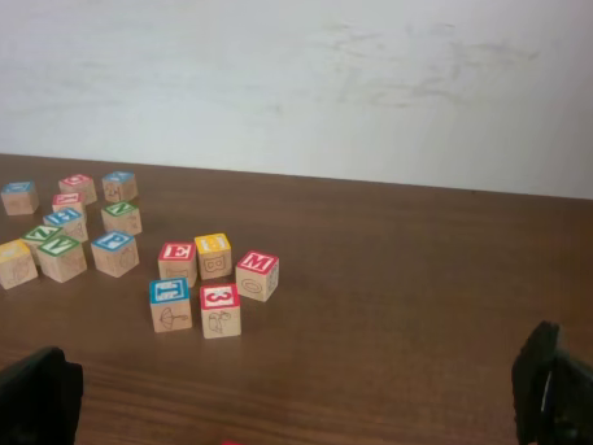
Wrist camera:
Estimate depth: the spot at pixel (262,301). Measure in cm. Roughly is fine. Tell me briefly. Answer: Looks like 38cm.
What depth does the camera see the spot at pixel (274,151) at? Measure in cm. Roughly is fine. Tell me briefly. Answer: Somewhere near 62cm.
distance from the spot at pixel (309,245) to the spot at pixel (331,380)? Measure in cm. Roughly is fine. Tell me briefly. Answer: I'd say 18cm.
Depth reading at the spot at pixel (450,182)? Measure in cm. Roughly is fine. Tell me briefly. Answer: The depth is 63cm.
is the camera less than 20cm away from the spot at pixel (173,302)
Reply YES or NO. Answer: NO
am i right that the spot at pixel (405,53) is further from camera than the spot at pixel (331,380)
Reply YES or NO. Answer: YES
